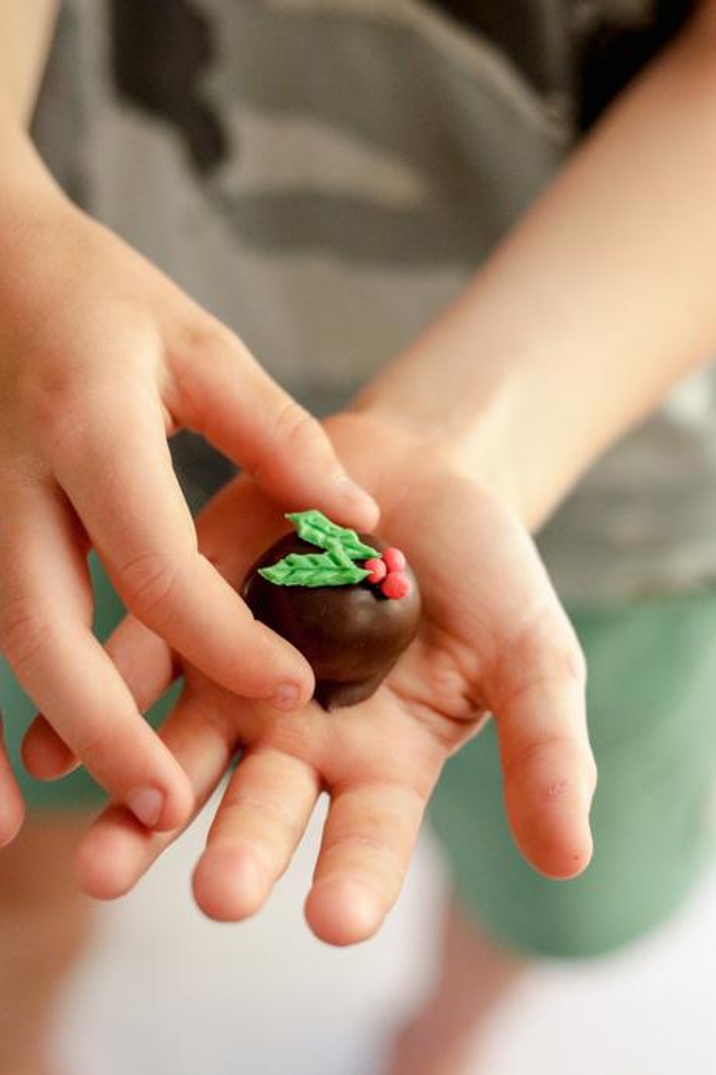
**Question:** I need the actual distance from the icing decoration at pixel x=324, y=561 to the chocolate truffle at pixel x=336, y=605, not the on-screen one. Report lengths in centimetres. Number only.
**Answer:** 0.8

**Question:** From the camera, how far is the green icing holly leaf at pixel x=315, y=570 in centimetres? Number only.
**Answer:** 29.2

**Question:** What's the camera's distance to the chocolate truffle in centimetres? Number only.
**Answer:** 29.5

**Question:** Depth comparison between the icing decoration at pixel x=324, y=561 and the surface at x=614, y=717: which is farther?
**Answer:** surface at x=614, y=717

**Question:** farther from camera: the surface at x=308, y=363 than the surface at x=56, y=352? Reply YES or NO.
**Answer:** YES

**Question:** Judge whether the surface at x=330, y=119 lies more than 23 cm away from the camera. Reply YES or NO.
**Answer:** YES

